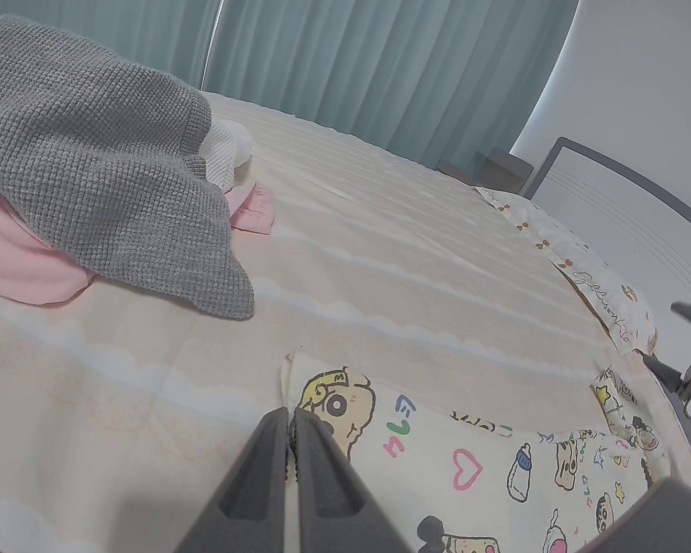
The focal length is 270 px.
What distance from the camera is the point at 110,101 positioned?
91 mm

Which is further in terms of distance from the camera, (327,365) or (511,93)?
(511,93)

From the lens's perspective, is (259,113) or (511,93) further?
(511,93)

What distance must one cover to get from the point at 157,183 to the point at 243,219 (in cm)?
8.8

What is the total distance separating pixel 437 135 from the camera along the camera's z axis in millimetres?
1345

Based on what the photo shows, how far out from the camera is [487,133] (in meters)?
1.388

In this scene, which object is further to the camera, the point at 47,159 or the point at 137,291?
the point at 137,291

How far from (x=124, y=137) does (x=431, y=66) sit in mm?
1450

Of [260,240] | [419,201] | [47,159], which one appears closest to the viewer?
[47,159]

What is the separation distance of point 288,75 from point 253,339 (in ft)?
4.217

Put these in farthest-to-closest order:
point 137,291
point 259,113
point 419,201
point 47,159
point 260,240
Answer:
point 259,113 → point 419,201 → point 260,240 → point 137,291 → point 47,159

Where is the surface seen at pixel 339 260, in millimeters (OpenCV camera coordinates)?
(-5, -13, 228)

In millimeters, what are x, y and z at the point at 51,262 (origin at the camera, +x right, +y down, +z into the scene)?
(-144, -7, 85)

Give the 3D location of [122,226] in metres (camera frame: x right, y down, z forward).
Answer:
(-0.113, -0.026, 0.108)

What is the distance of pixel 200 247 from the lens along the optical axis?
13.3 cm

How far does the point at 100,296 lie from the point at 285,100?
1272 mm

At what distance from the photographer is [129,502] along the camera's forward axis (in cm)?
5.6

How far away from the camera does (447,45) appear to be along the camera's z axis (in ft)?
3.381

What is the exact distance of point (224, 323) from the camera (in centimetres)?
13.2

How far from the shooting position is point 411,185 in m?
0.627

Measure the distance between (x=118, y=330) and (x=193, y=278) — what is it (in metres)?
0.046

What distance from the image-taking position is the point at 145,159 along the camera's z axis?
0.116m

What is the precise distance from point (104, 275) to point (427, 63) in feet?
4.900
